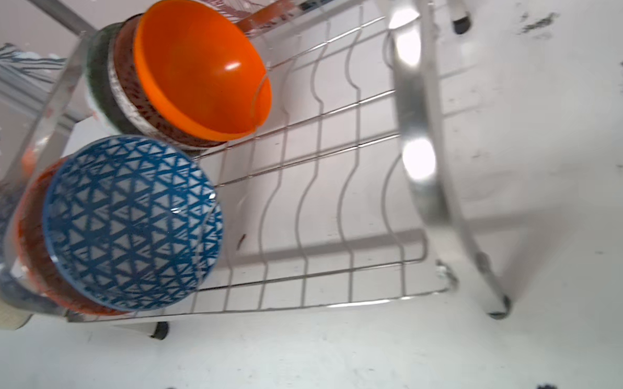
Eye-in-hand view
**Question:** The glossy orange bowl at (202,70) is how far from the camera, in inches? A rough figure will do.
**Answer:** Maybe 13in.

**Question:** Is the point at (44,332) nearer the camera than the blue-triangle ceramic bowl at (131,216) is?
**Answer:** Nope.

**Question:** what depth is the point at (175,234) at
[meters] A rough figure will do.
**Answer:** It's 0.31m away.

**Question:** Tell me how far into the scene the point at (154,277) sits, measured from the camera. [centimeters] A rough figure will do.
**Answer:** Estimated at 29cm.

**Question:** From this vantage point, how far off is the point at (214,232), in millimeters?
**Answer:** Roughly 305mm.

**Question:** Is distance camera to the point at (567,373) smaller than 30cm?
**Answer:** Yep.

